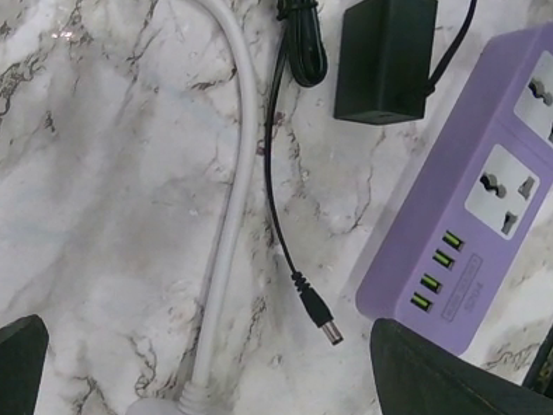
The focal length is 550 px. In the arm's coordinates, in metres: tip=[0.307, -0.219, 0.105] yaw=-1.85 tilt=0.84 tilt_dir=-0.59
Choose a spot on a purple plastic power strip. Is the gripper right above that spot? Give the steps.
Purple plastic power strip: pixel (438, 269)
Going straight down, the gripper lands at: (148, 290)
Error right in the image ≈ 0.125 m
Error up in the image ≈ 0.007 m
Image right, in the arm's axes = (cos(yaw), sin(yaw)) = (cos(-1.85), sin(-1.85)) = (-0.276, -0.961)
Image up, in the arm's axes = (-sin(yaw), cos(yaw)) = (0.961, -0.276)
Move = error right * image right + error up * image up = 0.125 * (-0.276, -0.961) + 0.007 * (0.961, -0.276) = (-0.028, -0.122) m
Target = tip + move = (0.307, -0.219) + (-0.028, -0.122) = (0.279, -0.341) m
Length of the move = sqrt((-0.028)^2 + (-0.122)^2) = 0.125 m
Lined up (within 0.02 m)? 0.125 >= 0.02, so no
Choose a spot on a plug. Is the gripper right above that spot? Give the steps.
Plug: pixel (388, 30)
Going straight down, the gripper lands at: (148, 290)
Error right in the image ≈ 0.091 m
Error up in the image ≈ 0.105 m
Image right, in the arm's axes = (cos(yaw), sin(yaw)) = (cos(-1.85), sin(-1.85)) = (-0.276, -0.961)
Image up, in the arm's axes = (-sin(yaw), cos(yaw)) = (0.961, -0.276)
Move = error right * image right + error up * image up = 0.091 * (-0.276, -0.961) + 0.105 * (0.961, -0.276) = (0.076, -0.116) m
Target = tip + move = (0.307, -0.219) + (0.076, -0.116) = (0.383, -0.335) m
Length of the move = sqrt(0.076^2 + (-0.116)^2) = 0.139 m
Lined up (within 0.02 m)? 0.139 >= 0.02, so no
